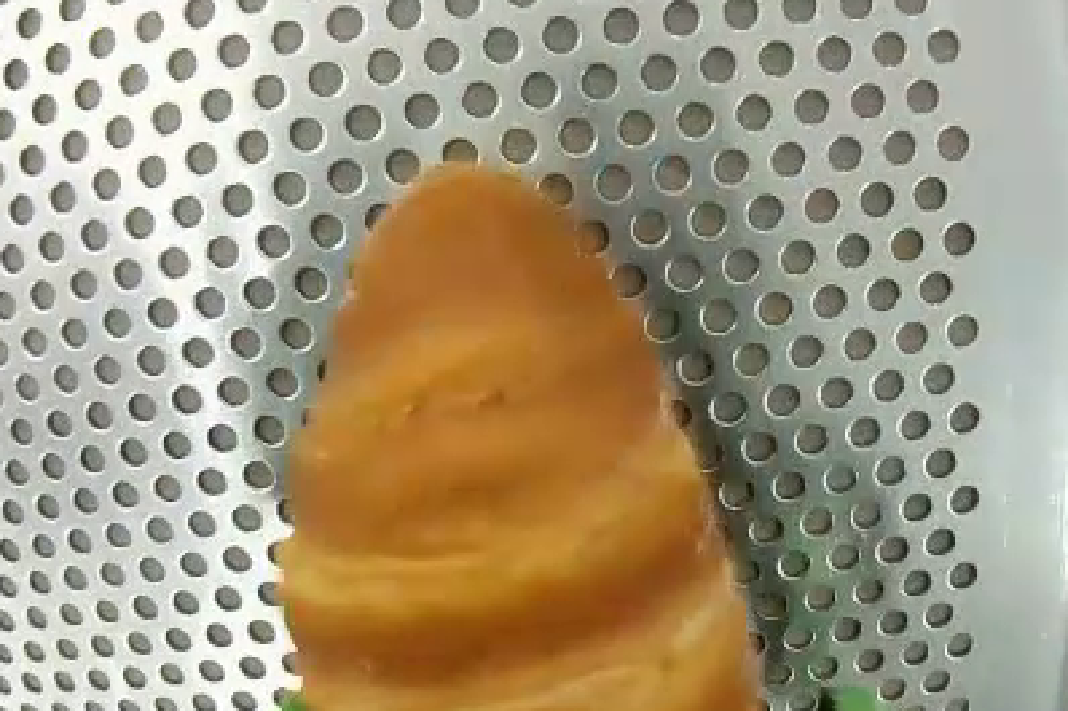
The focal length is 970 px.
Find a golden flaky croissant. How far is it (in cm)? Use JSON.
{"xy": [516, 618], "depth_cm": 10.8}
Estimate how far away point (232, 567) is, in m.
0.153
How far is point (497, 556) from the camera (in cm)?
10.8
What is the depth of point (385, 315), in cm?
11.1
